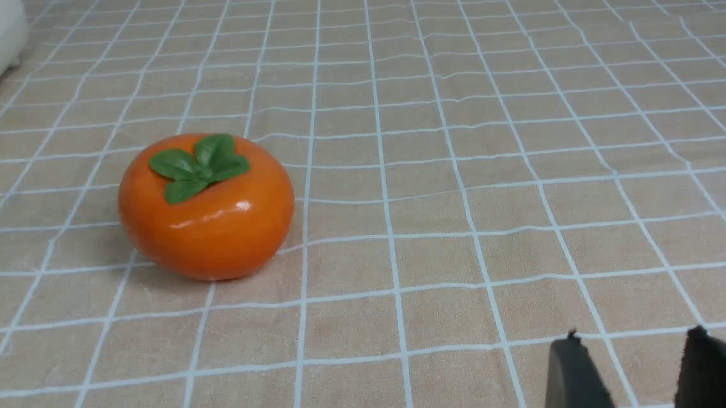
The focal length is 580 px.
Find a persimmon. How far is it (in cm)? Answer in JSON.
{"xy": [205, 211], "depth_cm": 27.9}
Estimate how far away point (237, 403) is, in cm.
26.2
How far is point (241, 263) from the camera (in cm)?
29.4
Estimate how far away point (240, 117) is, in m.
0.45
